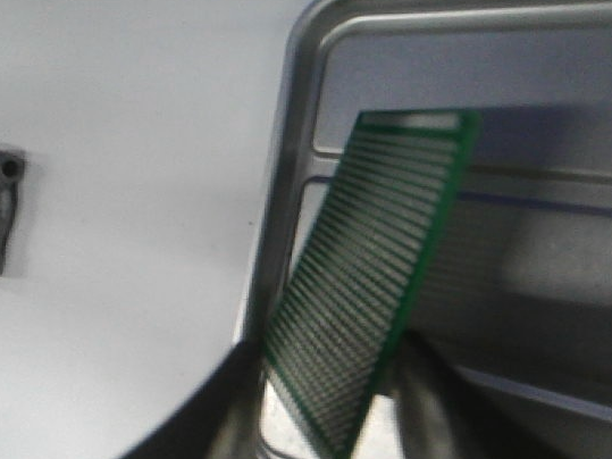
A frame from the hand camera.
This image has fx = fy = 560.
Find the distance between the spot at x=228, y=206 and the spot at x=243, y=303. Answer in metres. roughly 0.036 metres
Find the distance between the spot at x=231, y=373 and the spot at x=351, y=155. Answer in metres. roughly 0.074 metres
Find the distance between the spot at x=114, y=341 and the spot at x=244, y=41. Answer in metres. roughly 0.117 metres
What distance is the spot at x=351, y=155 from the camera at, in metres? Estimated at 0.150 metres.
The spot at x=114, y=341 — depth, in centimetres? I'd estimate 20.7 centimetres.
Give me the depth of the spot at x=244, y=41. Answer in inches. The camera is 7.6 inches from the spot at x=244, y=41.
